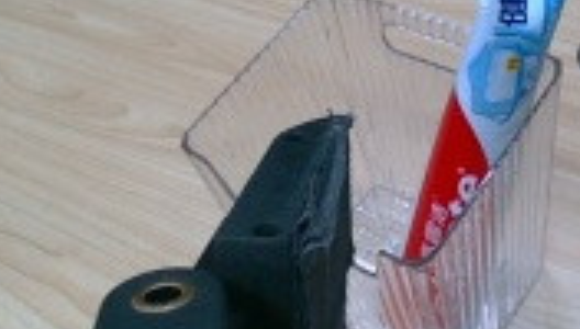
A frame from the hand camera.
- Range to the spot at 47,294 (m)? Reply in plain English.
- The depth is 0.380m.
- Range to the spot at 423,120 (m)? Reply in plain English.
- The depth is 0.304m.
- Range to the spot at 387,327 (m)? Reply in plain English.
- The depth is 0.260m.
- Range to the spot at 324,50 (m)? Reply in plain English.
- The depth is 0.301m.
- Range to the spot at 74,271 (m)? Reply in plain English.
- The depth is 0.385m.
- Range to the spot at 495,24 (m)? Reply in plain English.
- The depth is 0.197m.
- Quick one: depth of the spot at 97,18 (m)? Reply in plain English.
- It's roughly 0.545m from the lens.
- how far the spot at 47,294 from the spot at 97,18
(Unit: m) Reply in plain English.
- Best guess: 0.237m.
